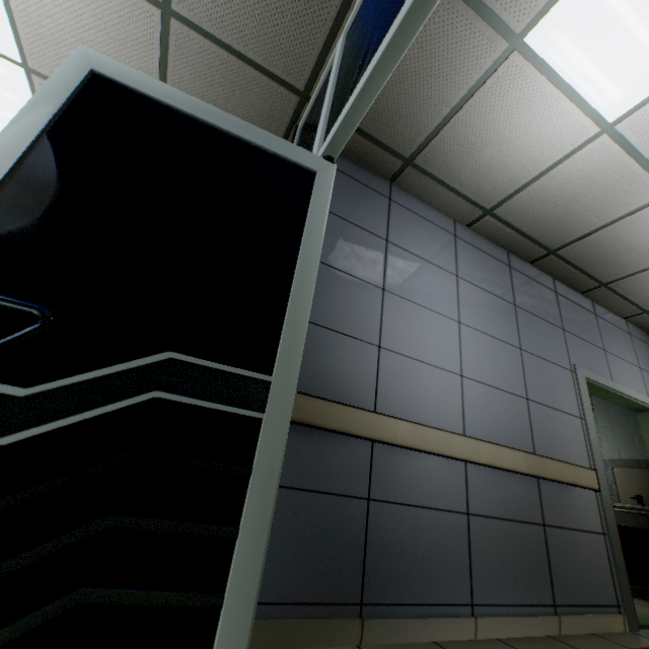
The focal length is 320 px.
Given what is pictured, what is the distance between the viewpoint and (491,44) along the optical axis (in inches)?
80.0

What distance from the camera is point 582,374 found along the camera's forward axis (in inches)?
136

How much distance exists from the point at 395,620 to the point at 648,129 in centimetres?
362

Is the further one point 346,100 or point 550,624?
point 550,624

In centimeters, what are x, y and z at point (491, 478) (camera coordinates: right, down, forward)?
(124, 114, 241)

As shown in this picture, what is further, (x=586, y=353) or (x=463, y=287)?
(x=586, y=353)

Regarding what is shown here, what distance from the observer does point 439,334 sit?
2.67 m

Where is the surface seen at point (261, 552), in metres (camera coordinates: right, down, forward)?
(-0.16, 0.58, 0.83)

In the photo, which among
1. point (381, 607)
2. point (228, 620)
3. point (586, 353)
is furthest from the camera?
point (586, 353)

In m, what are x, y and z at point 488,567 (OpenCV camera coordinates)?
(1.08, 1.60, 2.14)

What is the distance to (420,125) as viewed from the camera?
2539 mm

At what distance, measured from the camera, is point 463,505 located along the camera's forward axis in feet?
7.27

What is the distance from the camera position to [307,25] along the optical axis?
6.82 ft

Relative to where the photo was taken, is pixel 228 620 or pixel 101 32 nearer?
pixel 228 620

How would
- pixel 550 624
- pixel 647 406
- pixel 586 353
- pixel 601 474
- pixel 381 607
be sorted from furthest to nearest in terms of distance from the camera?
1. pixel 647 406
2. pixel 586 353
3. pixel 601 474
4. pixel 550 624
5. pixel 381 607

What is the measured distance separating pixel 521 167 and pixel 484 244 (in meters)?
0.86

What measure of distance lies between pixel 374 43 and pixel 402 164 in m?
1.66

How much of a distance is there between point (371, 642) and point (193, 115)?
2.56 m

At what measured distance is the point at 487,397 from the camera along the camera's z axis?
2.69m

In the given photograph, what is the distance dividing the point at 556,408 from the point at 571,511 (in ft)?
2.84

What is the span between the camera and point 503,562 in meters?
2.21

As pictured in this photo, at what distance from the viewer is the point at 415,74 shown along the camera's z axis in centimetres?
224

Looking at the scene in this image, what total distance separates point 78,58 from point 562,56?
263 cm
